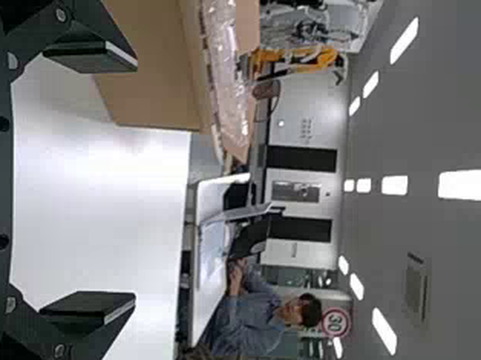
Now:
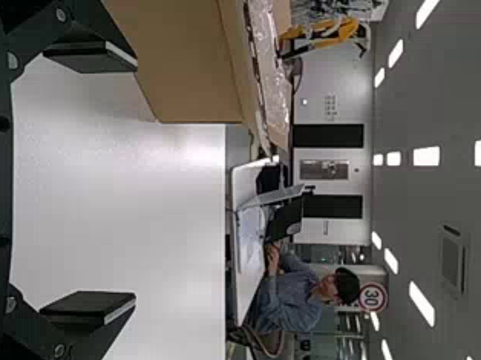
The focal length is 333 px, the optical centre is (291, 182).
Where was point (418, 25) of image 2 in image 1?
[392, 61]
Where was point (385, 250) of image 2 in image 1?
[351, 275]
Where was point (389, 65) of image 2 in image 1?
[364, 95]
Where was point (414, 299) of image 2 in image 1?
[377, 326]
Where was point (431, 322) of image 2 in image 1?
[392, 350]
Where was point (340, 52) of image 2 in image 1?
[318, 79]
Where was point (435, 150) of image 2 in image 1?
[404, 180]
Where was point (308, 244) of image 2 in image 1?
[275, 266]
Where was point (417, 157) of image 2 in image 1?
[386, 185]
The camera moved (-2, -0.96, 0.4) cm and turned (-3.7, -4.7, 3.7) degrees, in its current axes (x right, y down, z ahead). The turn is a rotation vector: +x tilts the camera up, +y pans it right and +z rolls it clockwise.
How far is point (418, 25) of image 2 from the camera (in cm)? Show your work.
Match in image 1: (392, 61)
Lens distortion: small
Corrected for the turn = (392, 61) rotated by (3.7, 4.7, -3.7) degrees = (417, 25)
Shift in x = 417 - 418 = -1 px, too small to triangulate
Estimated depth ≈ 553.3 cm
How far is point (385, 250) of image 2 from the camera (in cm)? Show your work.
Match in image 1: (351, 275)
Lens distortion: small
Corrected for the turn = (351, 275) rotated by (3.7, 4.7, -3.7) degrees = (384, 249)
Shift in x = 384 - 385 = -1 px, too small to triangulate
Estimated depth ≈ 806.3 cm
